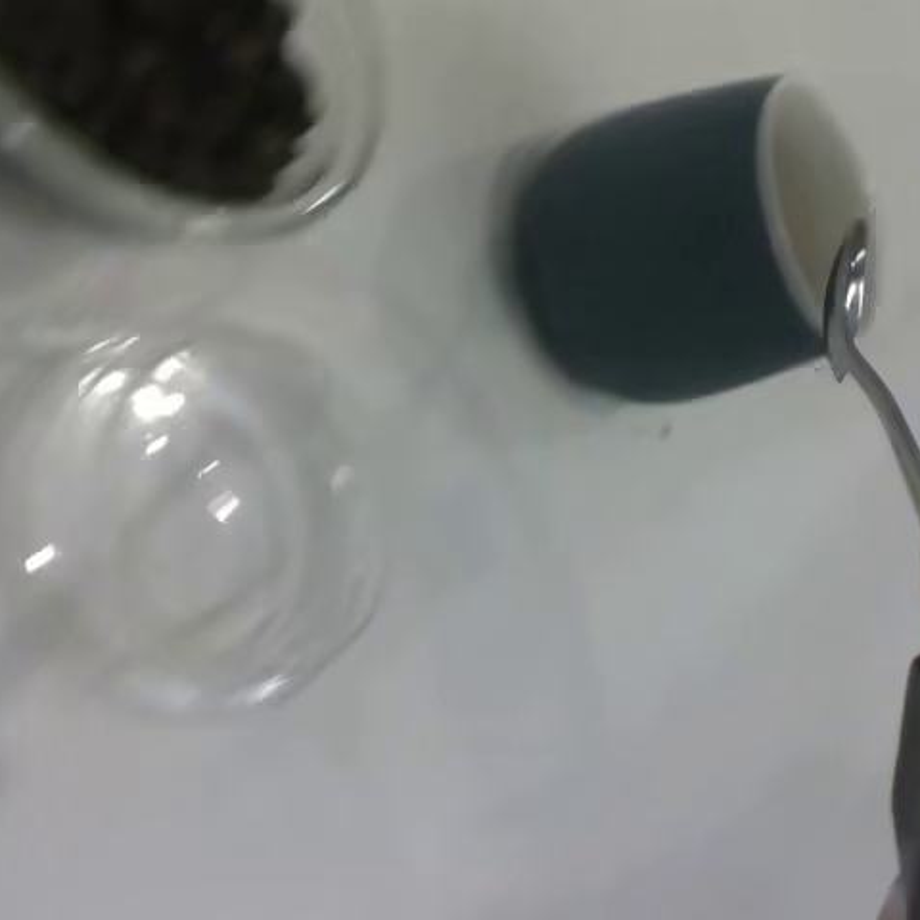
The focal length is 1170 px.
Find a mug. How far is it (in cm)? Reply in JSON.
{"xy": [681, 225], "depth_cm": 32.5}
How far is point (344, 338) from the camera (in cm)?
30.8
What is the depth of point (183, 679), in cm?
25.5
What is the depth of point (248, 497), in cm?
27.5
